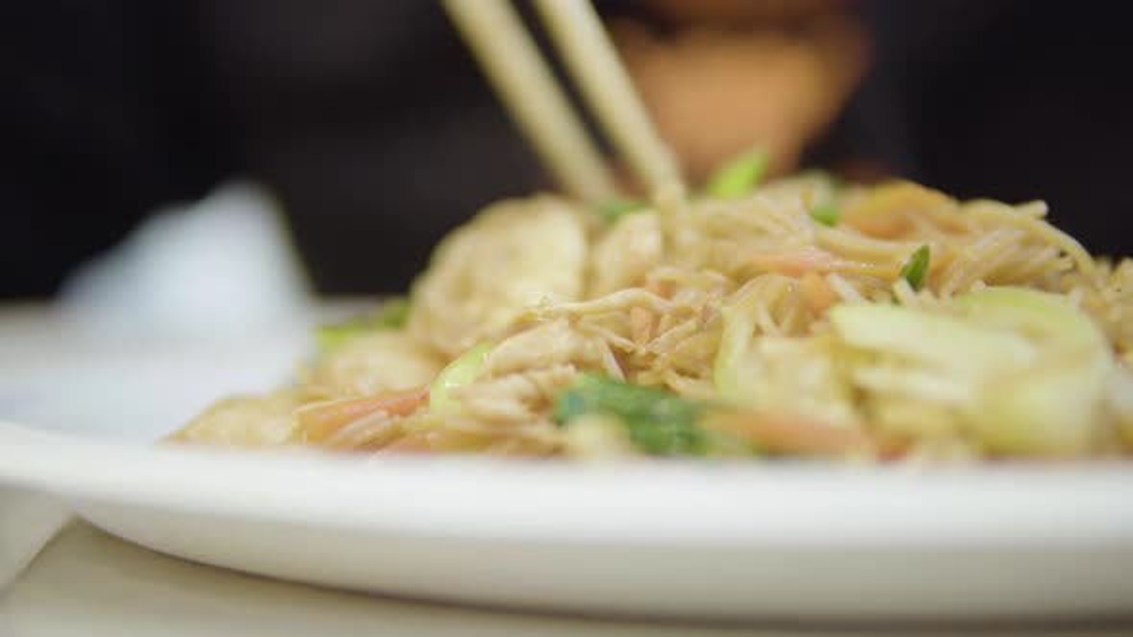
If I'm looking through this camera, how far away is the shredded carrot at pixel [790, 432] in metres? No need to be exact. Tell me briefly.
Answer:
The depth is 0.27 metres.
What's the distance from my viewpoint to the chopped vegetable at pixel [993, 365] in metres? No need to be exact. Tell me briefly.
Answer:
0.28 metres or so.
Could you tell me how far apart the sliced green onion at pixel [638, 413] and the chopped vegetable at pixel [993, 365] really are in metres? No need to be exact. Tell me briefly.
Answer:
The distance is about 0.07 metres.
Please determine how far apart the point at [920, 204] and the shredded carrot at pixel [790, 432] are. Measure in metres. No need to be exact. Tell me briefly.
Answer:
Best guess: 0.13 metres.
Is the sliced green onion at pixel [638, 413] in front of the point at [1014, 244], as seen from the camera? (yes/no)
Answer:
yes
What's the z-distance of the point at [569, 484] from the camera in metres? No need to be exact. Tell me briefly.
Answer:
It's roughly 0.24 metres from the lens.
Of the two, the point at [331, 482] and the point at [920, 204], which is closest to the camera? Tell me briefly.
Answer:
The point at [331, 482] is closest.
